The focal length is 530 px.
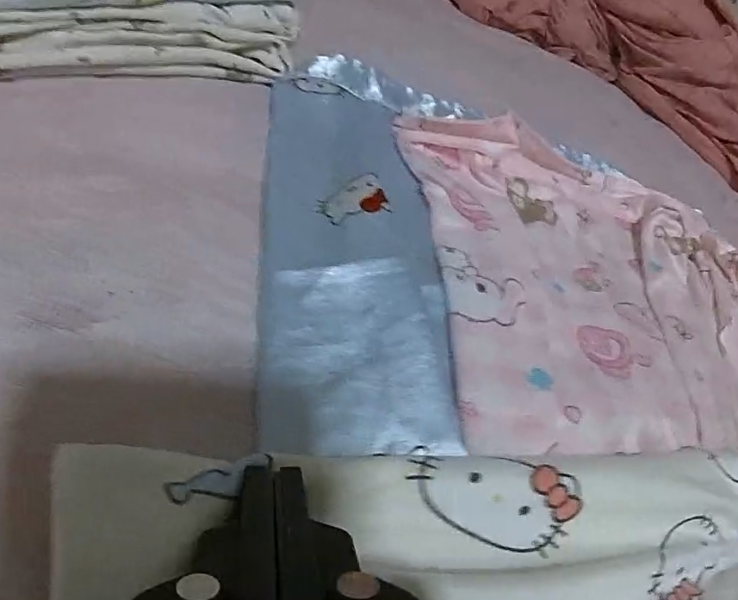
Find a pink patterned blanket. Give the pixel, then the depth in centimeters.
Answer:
[604,304], 23.8 centimeters

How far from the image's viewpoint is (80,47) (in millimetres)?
231

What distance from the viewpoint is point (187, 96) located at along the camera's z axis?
9.65 inches

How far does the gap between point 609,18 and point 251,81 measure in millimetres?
686

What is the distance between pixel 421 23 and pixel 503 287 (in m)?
0.418

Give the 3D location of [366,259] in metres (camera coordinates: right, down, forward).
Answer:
(-0.001, -0.013, 0.175)

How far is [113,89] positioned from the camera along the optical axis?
9.14 inches

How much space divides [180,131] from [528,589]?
0.725 feet

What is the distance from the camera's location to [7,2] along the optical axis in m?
0.198

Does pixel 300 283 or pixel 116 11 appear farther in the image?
pixel 116 11

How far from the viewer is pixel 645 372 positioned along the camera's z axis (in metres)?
0.213

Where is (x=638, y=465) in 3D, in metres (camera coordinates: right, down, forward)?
(0.089, 0.049, 0.148)

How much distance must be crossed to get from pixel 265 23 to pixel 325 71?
45 mm

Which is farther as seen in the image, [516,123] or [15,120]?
[516,123]

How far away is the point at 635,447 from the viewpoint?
0.176 m

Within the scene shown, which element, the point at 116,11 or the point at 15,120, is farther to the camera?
the point at 116,11

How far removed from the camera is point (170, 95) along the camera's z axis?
0.791ft

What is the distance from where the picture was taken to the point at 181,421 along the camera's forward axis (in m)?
0.126
